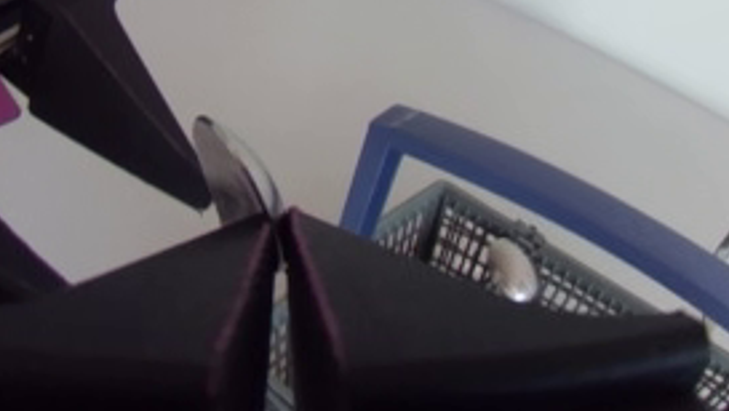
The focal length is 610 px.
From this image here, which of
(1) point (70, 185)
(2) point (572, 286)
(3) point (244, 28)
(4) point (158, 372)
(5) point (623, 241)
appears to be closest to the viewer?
(4) point (158, 372)

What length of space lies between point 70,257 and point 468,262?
10.86 inches

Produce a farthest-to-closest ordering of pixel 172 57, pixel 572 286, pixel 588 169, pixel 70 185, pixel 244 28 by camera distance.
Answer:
pixel 244 28 > pixel 172 57 > pixel 588 169 > pixel 70 185 > pixel 572 286

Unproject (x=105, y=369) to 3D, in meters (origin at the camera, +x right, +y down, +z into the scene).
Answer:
(-0.017, 0.012, 0.038)

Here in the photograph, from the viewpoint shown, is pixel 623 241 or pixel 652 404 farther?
pixel 623 241

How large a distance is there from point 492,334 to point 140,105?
15.2cm

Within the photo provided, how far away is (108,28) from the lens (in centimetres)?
17.5

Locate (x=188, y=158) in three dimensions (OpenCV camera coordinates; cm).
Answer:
(-5.3, -1.3, 17.8)

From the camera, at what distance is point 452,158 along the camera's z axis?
20.8 centimetres

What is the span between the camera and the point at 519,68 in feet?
2.106

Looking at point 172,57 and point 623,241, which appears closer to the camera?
point 623,241

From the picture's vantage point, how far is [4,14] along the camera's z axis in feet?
0.528

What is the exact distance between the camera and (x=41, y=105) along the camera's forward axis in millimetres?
183

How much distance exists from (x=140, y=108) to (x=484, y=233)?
0.199 metres

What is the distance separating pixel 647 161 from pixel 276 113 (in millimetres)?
362

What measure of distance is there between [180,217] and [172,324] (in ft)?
1.362

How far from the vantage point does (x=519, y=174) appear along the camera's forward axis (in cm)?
19.6

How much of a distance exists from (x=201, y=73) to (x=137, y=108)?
42.6cm

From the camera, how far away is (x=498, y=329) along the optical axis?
5.1 centimetres

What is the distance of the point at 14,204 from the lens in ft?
1.404

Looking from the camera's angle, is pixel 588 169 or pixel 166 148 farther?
pixel 588 169

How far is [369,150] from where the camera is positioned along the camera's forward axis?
232 millimetres

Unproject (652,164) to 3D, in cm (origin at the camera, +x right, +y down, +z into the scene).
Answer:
(28.2, -2.7, 54.7)
